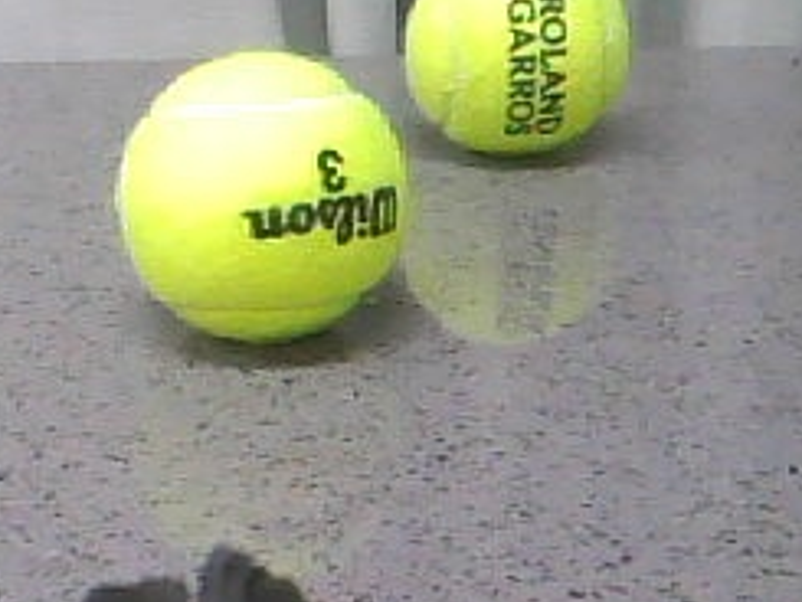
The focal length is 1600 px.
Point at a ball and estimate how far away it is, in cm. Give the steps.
Pixel: (263, 171)
Endpoints: (116, 197), (404, 197)
Size in the image = 404 − 116 = 288 px
True size ≈ 6.5 cm
Depth = focal length × true size ÷ size in the image = 1600 × 6.5 ÷ 288 = 36.1 cm
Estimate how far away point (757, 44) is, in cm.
62.6
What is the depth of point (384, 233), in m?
0.362
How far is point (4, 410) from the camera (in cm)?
35.9
